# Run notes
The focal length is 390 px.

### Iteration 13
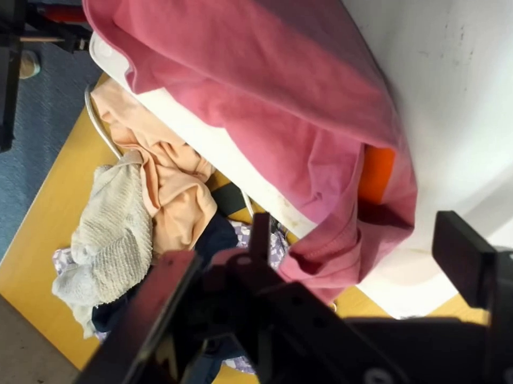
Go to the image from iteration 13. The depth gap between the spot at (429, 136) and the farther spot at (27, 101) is 136.6cm.

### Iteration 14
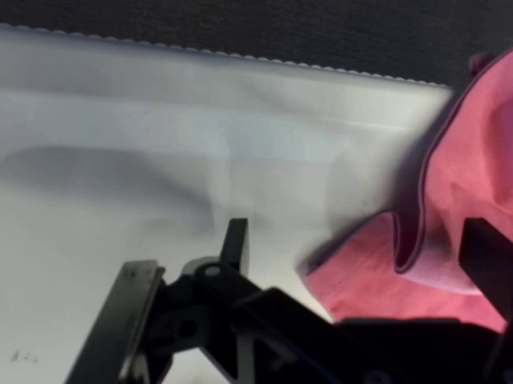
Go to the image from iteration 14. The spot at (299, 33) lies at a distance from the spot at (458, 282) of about 96.4cm.
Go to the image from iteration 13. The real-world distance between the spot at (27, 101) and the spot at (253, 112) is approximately 164.8cm.
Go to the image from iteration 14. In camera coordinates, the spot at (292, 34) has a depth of 100.7cm.
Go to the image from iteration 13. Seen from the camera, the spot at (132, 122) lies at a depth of 48.5cm.
